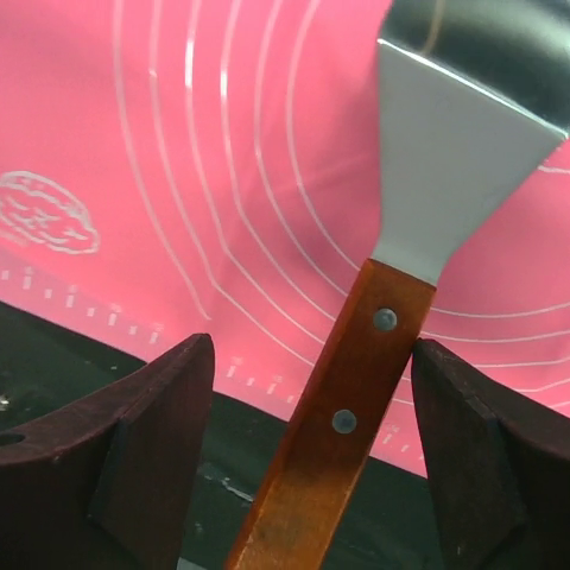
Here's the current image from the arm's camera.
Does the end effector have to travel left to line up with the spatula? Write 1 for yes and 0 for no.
0
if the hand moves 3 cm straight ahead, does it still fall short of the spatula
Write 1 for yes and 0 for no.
1
